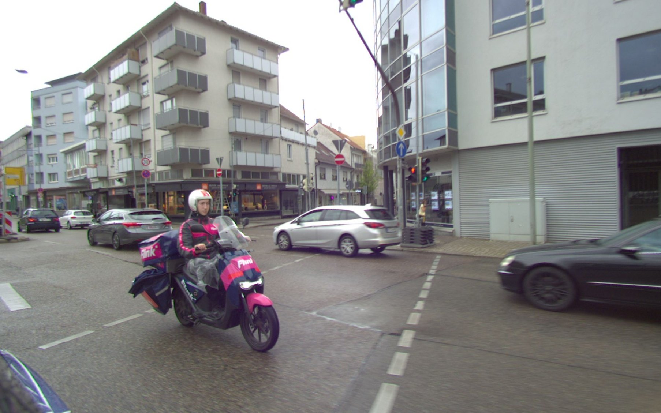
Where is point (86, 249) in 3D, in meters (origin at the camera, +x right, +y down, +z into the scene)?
(-9.53, 1.63, 14.08)

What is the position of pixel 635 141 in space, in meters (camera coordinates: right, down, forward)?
(9.20, -1.92, 11.16)

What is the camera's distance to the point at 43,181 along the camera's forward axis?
5601 cm

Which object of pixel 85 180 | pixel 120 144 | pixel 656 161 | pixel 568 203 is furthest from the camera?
pixel 85 180

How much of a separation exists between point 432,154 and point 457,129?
1.64 m

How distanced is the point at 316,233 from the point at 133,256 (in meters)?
5.95

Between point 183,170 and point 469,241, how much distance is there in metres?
22.4

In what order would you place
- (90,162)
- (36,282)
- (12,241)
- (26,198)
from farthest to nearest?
(26,198) > (90,162) > (12,241) > (36,282)

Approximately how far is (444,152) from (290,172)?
23.8m

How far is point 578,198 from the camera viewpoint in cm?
1212

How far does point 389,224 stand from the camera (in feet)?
32.3

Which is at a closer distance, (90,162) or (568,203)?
(568,203)

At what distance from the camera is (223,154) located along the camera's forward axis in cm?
3045

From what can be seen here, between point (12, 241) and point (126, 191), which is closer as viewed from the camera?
point (12, 241)

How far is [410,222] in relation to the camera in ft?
33.9

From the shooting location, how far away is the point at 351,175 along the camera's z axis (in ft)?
179

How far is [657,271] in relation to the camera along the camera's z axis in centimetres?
439

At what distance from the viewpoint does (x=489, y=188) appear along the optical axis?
13873 millimetres

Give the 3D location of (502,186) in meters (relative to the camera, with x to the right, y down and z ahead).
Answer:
(6.34, -0.72, 13.60)

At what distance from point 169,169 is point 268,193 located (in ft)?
32.9

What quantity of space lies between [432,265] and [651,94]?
27.7 ft

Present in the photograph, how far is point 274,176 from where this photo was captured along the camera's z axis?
117 feet

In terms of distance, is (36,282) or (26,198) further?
(26,198)
